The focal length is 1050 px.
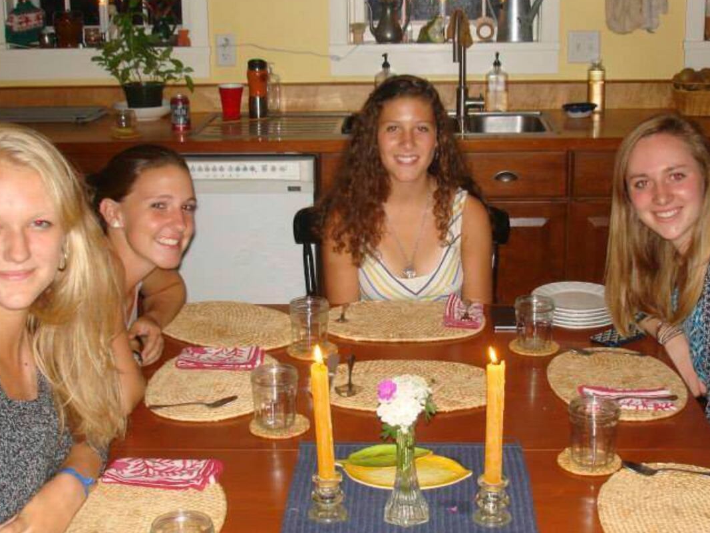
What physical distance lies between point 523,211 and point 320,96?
3.60ft

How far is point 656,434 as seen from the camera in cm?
178

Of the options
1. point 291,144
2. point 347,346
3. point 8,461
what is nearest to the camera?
point 8,461

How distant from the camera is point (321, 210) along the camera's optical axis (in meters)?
2.80

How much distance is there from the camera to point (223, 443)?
5.84 ft

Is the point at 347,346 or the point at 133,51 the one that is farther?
the point at 133,51

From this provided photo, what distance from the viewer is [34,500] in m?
1.50

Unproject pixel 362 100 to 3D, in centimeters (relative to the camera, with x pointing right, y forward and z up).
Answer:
(3, 445, 70)

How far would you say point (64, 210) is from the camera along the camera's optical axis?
168 cm

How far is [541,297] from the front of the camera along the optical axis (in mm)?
2222

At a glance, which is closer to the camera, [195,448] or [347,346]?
[195,448]

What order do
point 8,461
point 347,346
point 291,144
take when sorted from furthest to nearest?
point 291,144
point 347,346
point 8,461

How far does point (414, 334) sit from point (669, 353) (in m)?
0.54

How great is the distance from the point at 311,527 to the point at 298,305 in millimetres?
724

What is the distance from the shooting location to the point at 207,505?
1.55 metres

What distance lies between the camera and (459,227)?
280 centimetres

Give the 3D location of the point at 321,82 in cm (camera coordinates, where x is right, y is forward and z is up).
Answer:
(-14, 444, 78)

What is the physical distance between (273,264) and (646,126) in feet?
6.27

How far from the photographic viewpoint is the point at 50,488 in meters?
1.54

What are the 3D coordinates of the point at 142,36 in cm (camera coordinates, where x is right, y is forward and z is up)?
(-85, 422, 93)

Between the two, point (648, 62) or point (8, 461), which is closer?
point (8, 461)

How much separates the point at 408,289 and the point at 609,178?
4.44 ft

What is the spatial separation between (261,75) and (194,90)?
34cm
